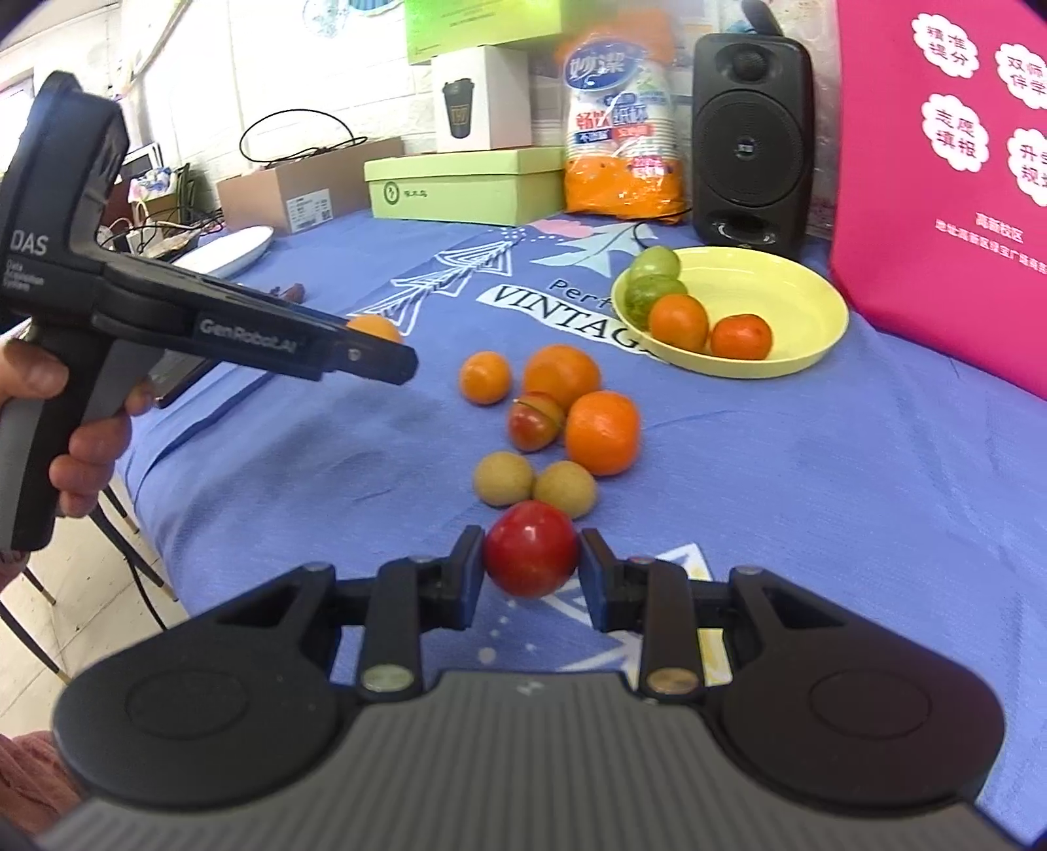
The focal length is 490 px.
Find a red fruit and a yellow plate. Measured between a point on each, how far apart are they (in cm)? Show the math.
Red fruit: at (532, 544), depth ~ 12.4 cm
Yellow plate: at (805, 314), depth ~ 33.8 cm
Offset across the image ~ 25.0 cm
Depth offset = 33.8 - 12.4 = 21.4 cm
Straight-line distance = sqrt(offset across the image**2 + depth offset**2) = sqrt(25.0**2 + 21.4**2) = 32.9 cm
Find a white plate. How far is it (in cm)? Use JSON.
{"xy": [227, 249], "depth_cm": 64.2}
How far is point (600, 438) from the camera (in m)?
0.22
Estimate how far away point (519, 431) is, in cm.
24.4
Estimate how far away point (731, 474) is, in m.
0.23
